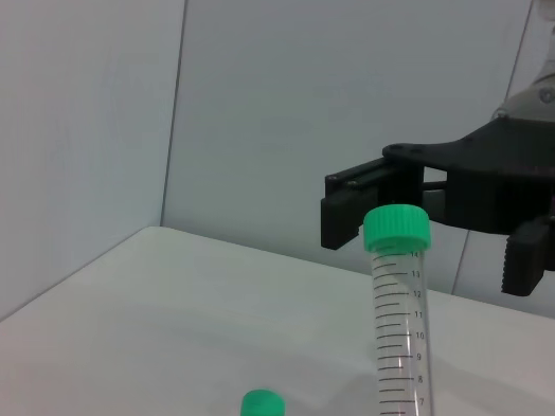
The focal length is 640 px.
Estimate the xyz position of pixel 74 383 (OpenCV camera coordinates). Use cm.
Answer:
(-15.3, 13.3, 48.3)

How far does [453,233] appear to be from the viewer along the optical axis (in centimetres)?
79.4

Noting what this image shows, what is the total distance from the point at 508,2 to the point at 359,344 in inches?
15.67

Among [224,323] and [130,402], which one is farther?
[224,323]

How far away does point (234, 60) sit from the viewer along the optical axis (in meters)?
0.784

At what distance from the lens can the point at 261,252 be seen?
81.5cm

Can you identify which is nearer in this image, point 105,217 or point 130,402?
point 130,402

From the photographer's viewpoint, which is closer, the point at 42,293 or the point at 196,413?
the point at 196,413

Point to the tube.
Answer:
(399, 343)

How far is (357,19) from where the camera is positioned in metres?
0.744

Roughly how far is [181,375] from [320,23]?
0.438m

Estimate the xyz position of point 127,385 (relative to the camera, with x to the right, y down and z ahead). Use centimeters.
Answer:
(-11.5, 13.7, 49.3)

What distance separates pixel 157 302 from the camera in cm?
63.3

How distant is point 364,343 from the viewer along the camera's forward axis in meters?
0.633

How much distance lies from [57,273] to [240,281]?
20.0cm

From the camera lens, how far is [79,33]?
1.815 feet

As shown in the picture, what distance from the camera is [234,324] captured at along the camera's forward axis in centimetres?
62.0

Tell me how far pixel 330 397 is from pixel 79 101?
340 mm
